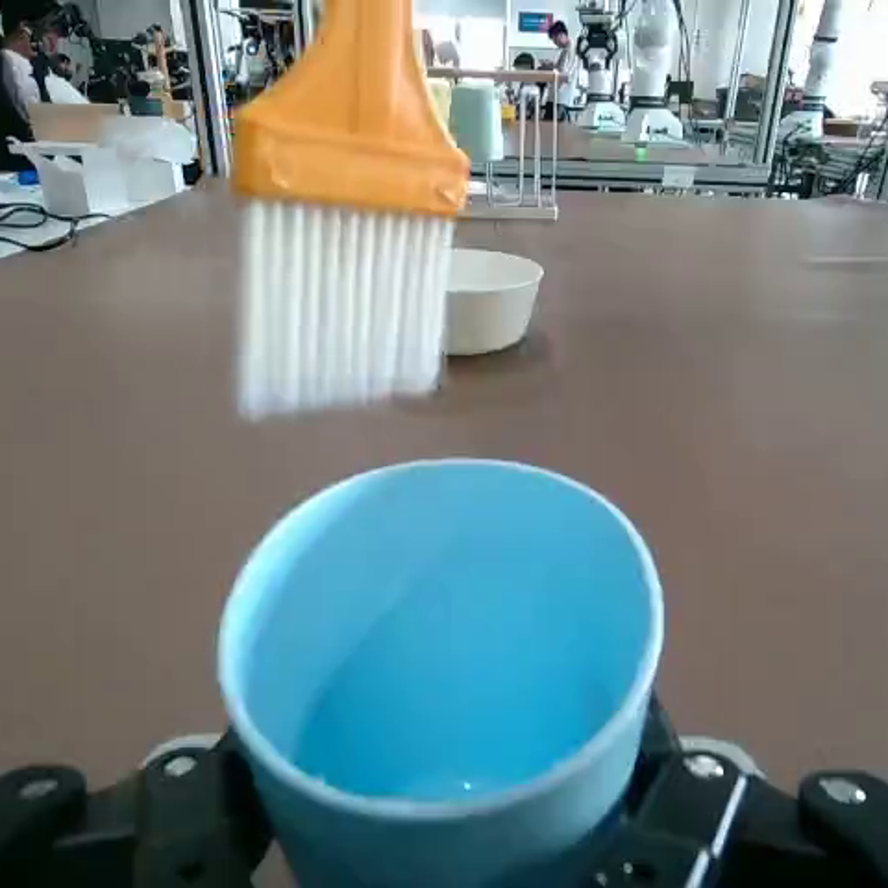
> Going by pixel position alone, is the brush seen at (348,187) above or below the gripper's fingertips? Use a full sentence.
In the shot, the brush seen at (348,187) is above the gripper's fingertips.
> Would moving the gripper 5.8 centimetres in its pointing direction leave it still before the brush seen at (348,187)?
No
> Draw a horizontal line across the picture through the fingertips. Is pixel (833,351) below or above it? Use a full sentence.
Pixel (833,351) appears above the fingertips in the picture.
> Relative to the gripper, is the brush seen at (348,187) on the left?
Yes
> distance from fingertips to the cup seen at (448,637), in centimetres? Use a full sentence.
Measured from the fingertips, the cup seen at (448,637) is 1.2 centimetres away.
